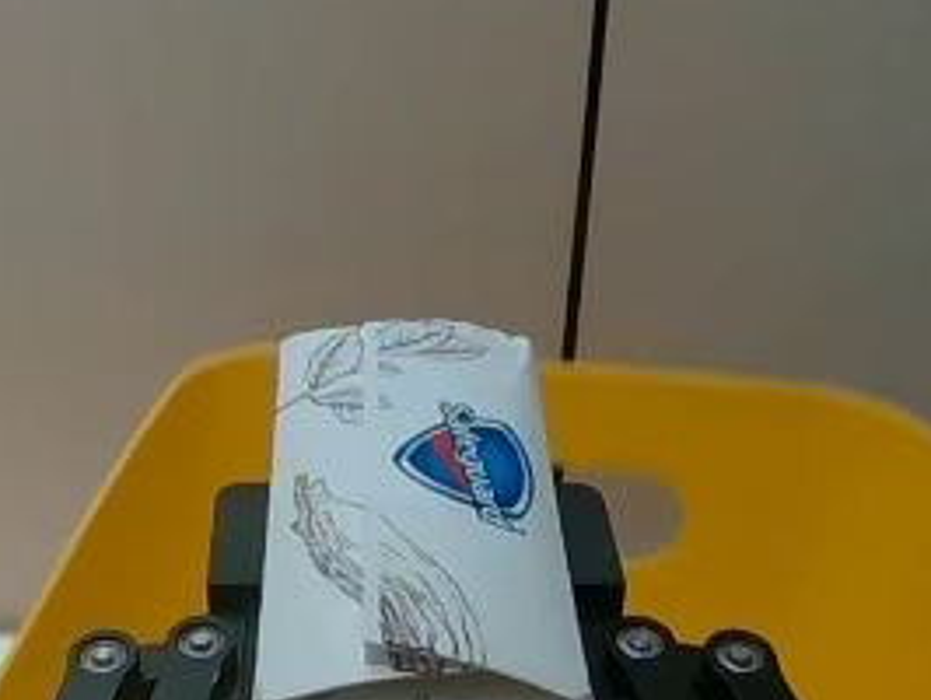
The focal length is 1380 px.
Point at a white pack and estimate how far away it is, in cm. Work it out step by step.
Pixel: (425, 526)
Edges: (262, 577), (569, 563)
Size in pixels = sqrt((569 - 262)^2 + (577 - 563)^2) = 307 px
Actual size: about 3.4 cm
Distance from the camera = focal length * actual size / size in pixels = 1380 * 3.4 / 307 = 15.3 cm
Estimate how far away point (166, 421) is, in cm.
35.4
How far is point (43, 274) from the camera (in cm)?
40.9
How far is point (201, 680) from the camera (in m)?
0.14
